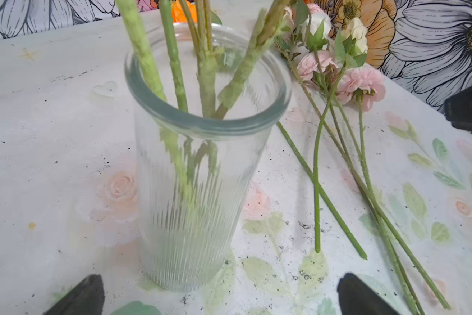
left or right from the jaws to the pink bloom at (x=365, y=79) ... right
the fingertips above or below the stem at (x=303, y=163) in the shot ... below
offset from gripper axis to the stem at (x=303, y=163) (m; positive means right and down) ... [+0.113, +0.078]
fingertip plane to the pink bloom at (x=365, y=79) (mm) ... 347
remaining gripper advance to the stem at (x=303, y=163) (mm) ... 235
